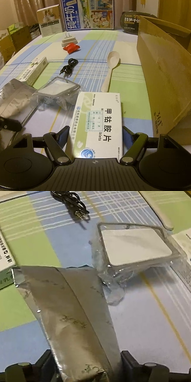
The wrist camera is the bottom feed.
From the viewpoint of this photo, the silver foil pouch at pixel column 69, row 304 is 0.123 metres away.
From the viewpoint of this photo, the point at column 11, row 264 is 0.172 metres away.
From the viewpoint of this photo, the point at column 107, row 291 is 0.199 metres away.
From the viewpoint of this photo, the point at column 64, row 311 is 0.119 metres away.
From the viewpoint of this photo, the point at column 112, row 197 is 0.271 metres away.
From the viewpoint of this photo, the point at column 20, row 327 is 0.173 metres away.
